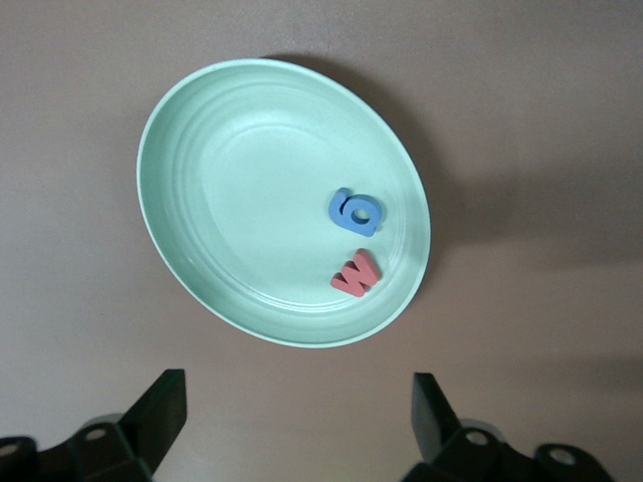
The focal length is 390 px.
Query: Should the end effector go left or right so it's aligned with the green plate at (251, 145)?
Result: The answer is left.
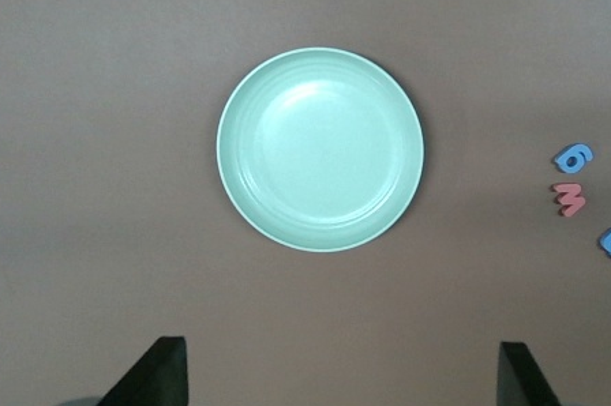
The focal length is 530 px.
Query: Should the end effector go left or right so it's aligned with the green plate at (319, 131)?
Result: The answer is left.
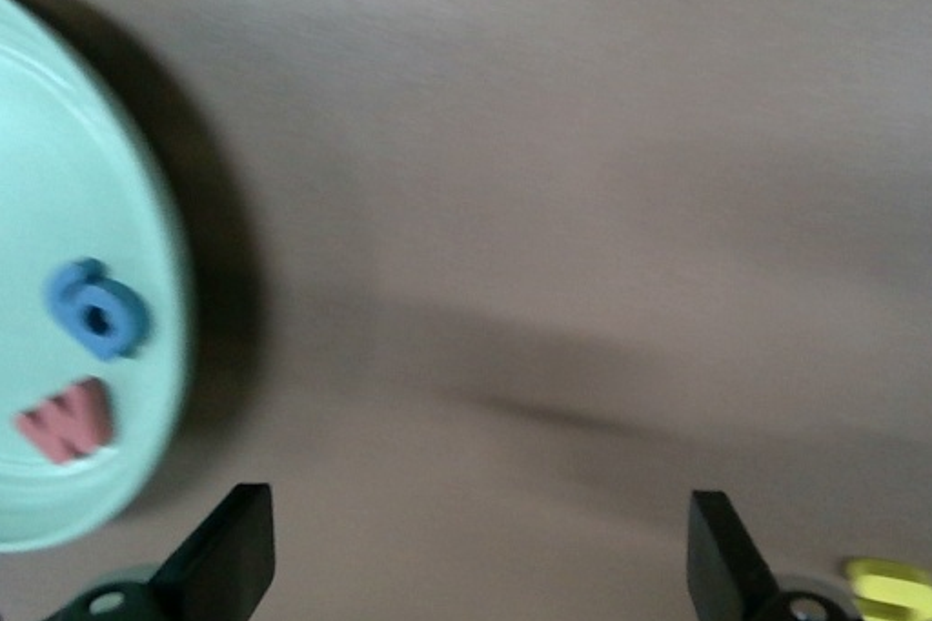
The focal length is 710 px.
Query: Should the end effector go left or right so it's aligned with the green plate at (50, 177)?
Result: The answer is left.
